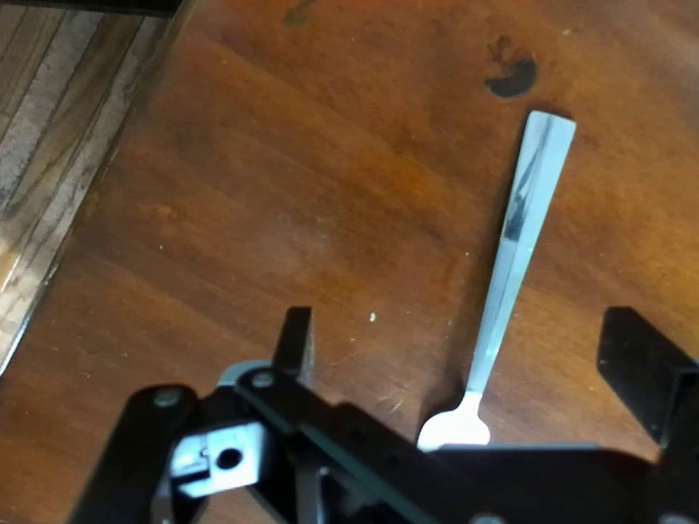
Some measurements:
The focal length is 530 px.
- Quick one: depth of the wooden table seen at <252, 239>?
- 208 millimeters.
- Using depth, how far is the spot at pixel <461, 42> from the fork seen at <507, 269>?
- 89 millimeters.
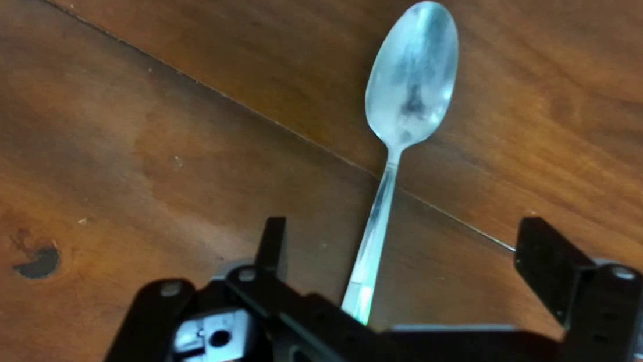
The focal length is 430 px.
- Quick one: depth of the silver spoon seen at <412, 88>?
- 176 millimeters.
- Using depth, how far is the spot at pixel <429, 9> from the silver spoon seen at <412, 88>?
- 32 millimeters.
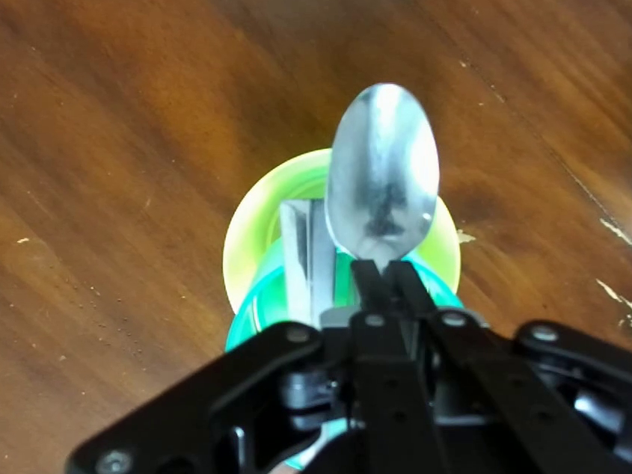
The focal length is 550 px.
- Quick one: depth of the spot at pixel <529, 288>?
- 336 millimeters.
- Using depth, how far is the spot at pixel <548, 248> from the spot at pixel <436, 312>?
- 224 millimeters.
